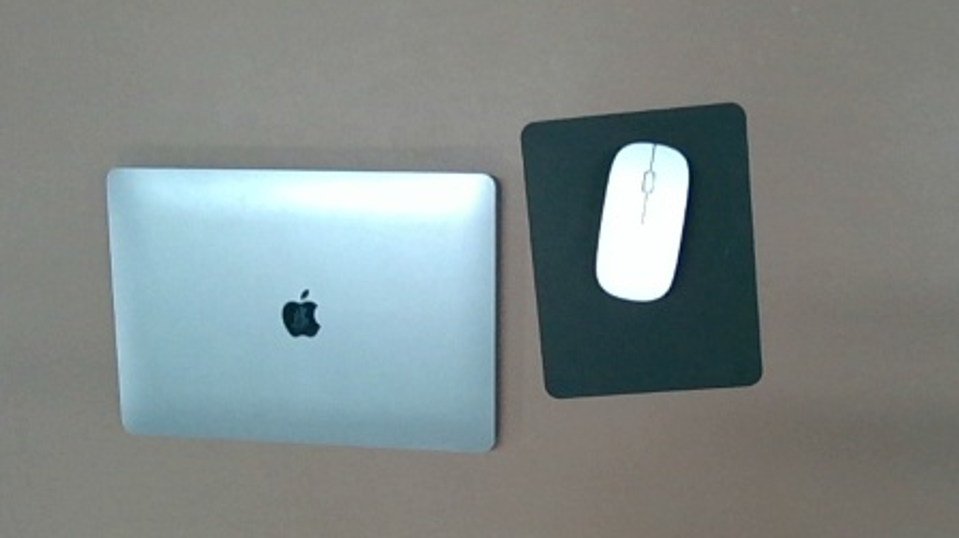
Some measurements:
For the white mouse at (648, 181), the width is 57 mm.
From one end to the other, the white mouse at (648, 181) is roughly 112 mm.
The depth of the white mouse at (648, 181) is 588 mm.
